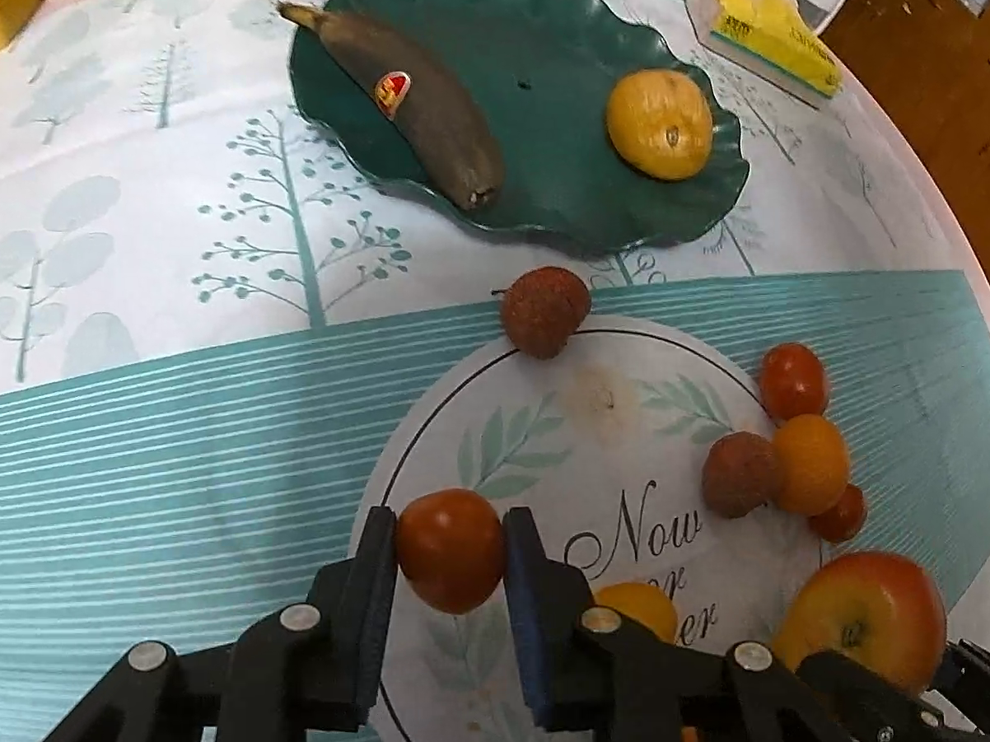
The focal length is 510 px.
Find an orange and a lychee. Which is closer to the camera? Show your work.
Orange: pixel (660, 122), depth ~ 18.6 cm
Lychee: pixel (544, 311), depth ~ 16.1 cm
Depths: 16.1 < 18.6
Closer: lychee
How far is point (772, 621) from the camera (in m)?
0.16
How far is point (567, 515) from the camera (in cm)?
16.4
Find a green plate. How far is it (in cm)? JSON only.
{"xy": [550, 44], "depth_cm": 25.1}
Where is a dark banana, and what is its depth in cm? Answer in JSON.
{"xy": [419, 101], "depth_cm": 17.7}
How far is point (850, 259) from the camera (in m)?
0.24
